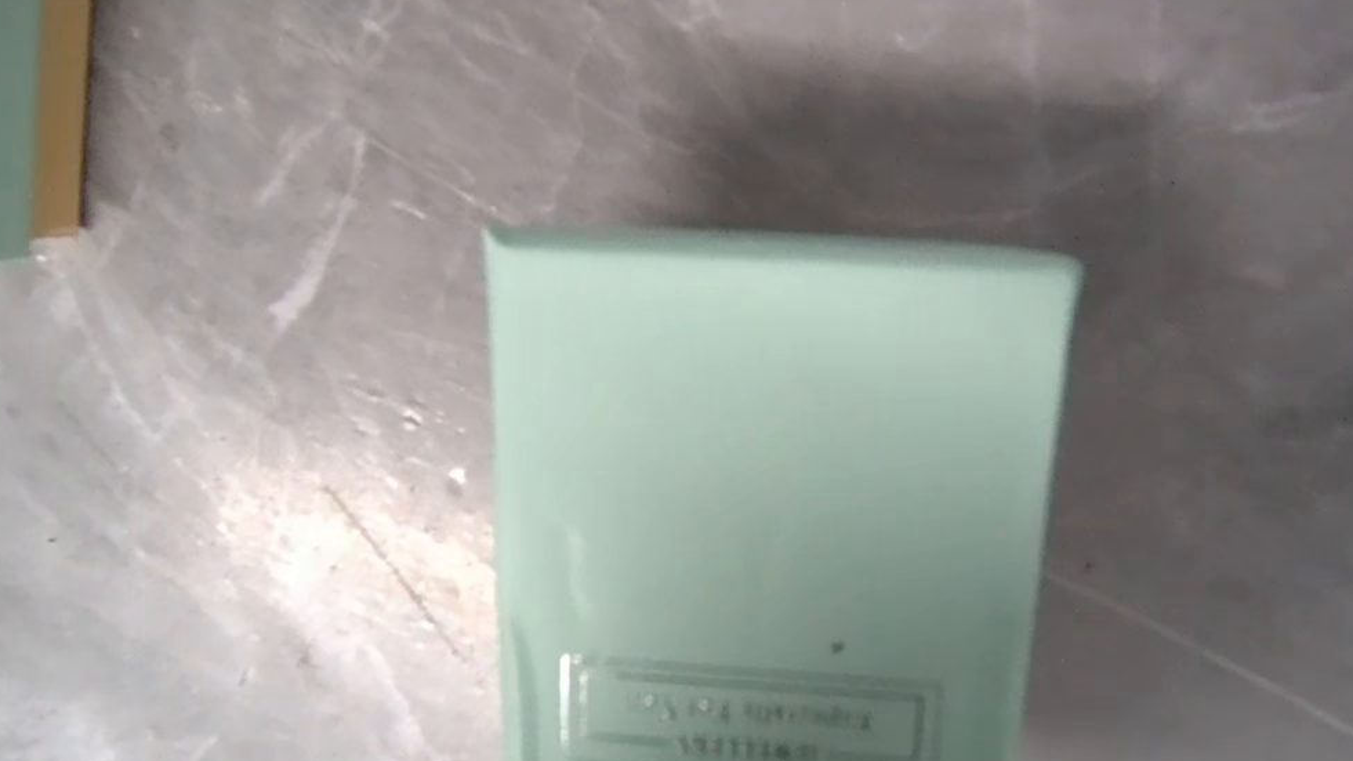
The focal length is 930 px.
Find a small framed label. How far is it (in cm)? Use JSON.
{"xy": [652, 716], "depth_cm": 8.5}
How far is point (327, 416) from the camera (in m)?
0.126
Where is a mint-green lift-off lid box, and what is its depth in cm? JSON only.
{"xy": [772, 410], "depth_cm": 8.0}
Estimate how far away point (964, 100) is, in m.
0.113
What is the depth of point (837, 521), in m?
0.081
